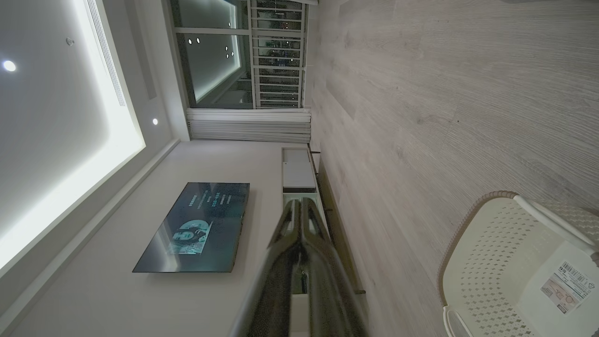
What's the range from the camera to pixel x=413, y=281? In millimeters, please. 888 mm from the camera.
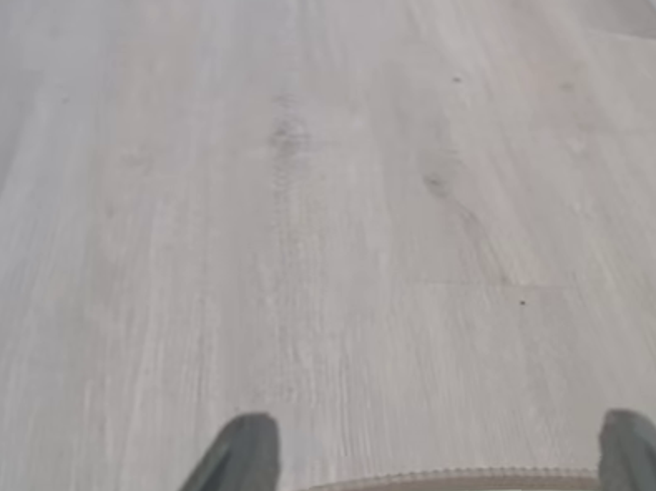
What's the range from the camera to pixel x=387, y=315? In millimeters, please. 745 mm from the camera.
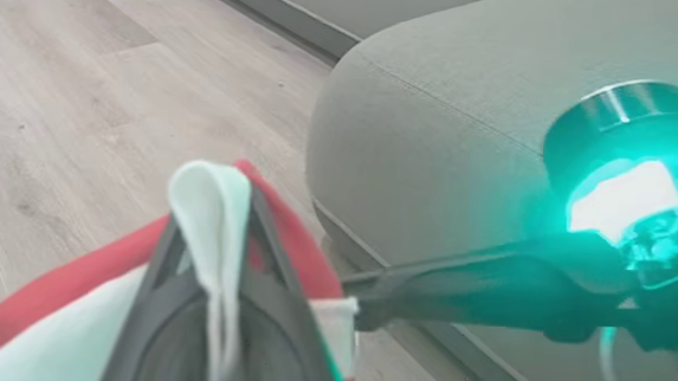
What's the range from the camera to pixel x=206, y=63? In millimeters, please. 1326 mm from the camera.
